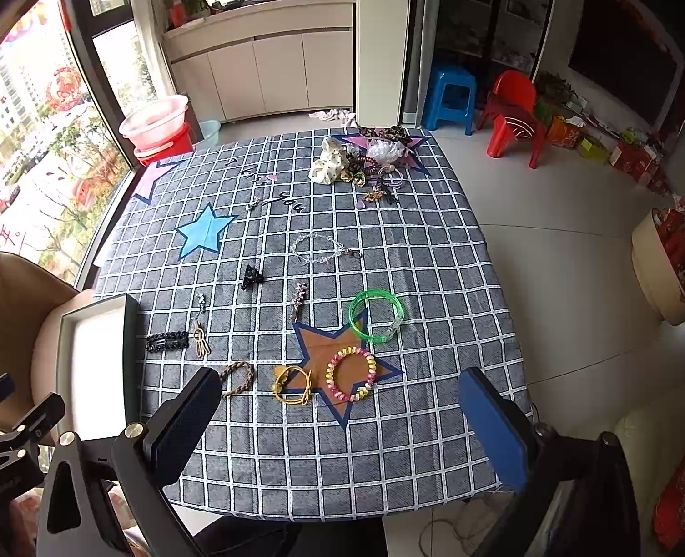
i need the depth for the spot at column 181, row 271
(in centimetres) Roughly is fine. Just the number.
43
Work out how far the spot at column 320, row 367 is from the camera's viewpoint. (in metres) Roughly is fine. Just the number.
0.35
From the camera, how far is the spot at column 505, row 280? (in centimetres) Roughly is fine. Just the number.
106
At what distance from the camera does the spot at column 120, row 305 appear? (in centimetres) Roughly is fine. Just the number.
39
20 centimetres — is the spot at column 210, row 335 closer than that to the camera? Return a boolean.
false
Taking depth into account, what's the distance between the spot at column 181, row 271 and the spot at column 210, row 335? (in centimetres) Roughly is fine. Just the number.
14
